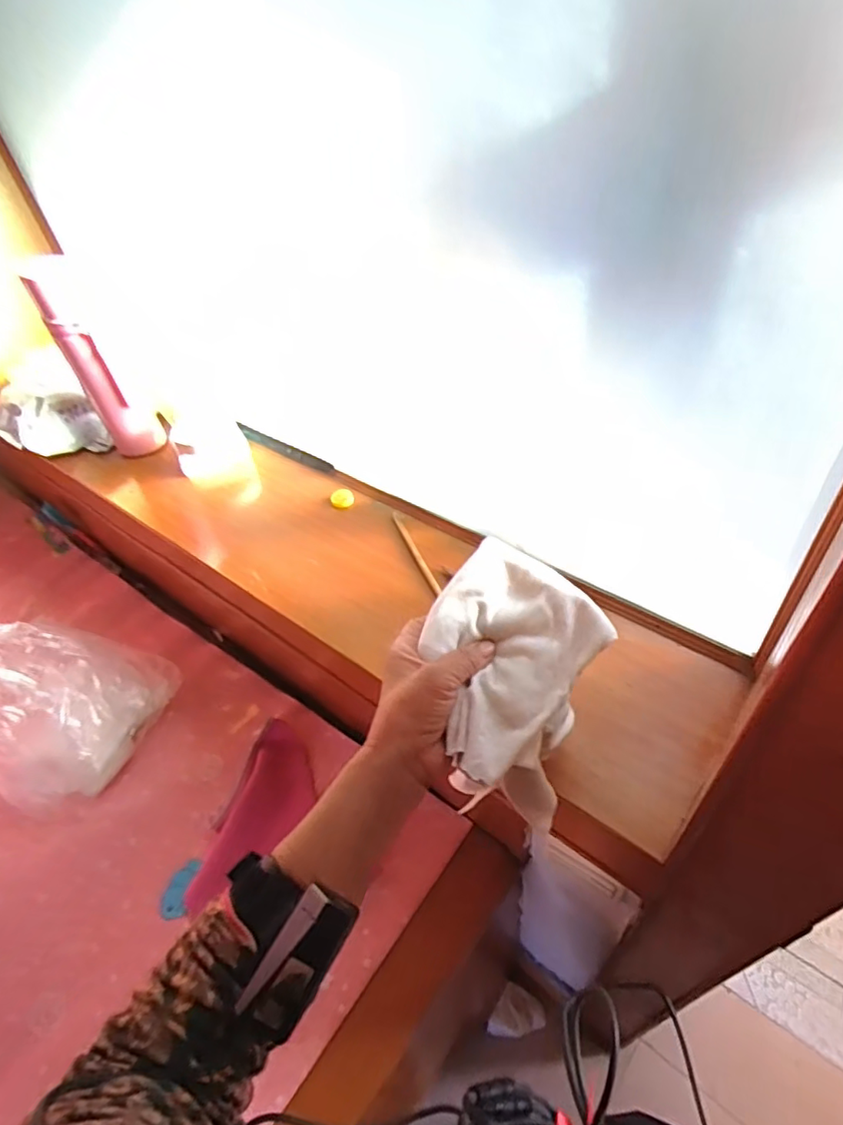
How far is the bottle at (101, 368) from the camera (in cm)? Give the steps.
Edges: (49, 254), (160, 450)
Real span ≈ 29.4 cm
Span in the image = sqrt((160 - 49)^2 + (450 - 254)^2) = 225 px
Focal length ≈ 580 px
Depth = focal length * real span / span in the image = 580 * 29.4 / 225 = 75.8 cm
